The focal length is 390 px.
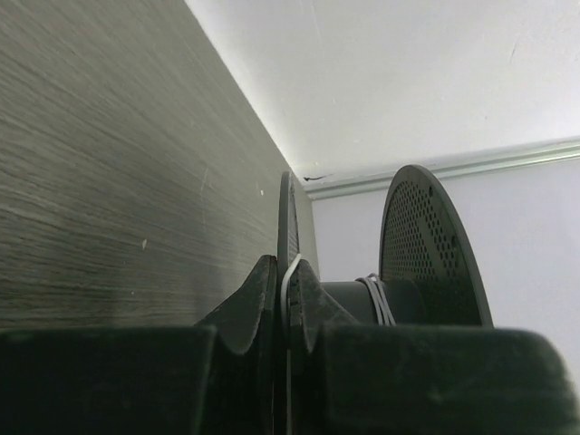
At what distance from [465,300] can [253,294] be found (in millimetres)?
77

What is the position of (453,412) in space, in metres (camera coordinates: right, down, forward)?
(0.012, 0.015, 0.029)

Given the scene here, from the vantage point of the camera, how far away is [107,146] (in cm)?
19.0

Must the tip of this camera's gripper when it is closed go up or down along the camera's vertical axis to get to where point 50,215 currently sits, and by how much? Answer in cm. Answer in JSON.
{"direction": "up", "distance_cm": 2.0}

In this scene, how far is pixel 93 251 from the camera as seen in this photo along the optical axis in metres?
0.168

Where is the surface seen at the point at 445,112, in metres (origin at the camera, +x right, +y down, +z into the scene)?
(0.247, -0.166, 0.623)

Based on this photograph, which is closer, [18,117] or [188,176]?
[18,117]

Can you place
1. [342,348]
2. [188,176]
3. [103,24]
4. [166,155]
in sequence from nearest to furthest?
[342,348], [103,24], [166,155], [188,176]

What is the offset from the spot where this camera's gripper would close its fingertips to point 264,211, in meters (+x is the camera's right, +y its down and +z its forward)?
(-0.027, -0.026, 0.311)

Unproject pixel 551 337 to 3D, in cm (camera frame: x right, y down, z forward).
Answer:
(49.2, 22.6, 73.2)

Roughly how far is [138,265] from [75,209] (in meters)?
0.048

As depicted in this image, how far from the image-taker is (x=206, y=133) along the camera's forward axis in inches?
12.55

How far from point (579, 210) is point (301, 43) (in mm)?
686

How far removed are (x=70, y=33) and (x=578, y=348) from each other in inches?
35.27

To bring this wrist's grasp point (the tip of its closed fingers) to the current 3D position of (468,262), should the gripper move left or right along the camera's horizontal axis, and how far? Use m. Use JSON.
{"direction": "right", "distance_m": 0.065}

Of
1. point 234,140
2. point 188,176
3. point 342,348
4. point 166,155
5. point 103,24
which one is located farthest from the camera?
point 234,140

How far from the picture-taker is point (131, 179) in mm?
206

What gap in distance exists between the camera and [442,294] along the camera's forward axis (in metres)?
0.151

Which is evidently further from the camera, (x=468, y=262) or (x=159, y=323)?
(x=159, y=323)

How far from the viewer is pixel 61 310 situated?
146mm

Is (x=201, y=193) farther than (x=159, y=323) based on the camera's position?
Yes

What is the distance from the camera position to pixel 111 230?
0.598ft

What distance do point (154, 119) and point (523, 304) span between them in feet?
2.556

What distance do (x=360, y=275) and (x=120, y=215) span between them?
69.4 centimetres

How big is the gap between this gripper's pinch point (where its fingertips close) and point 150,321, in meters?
0.093

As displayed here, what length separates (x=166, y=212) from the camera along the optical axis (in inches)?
9.29

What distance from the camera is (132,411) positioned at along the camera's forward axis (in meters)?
0.029
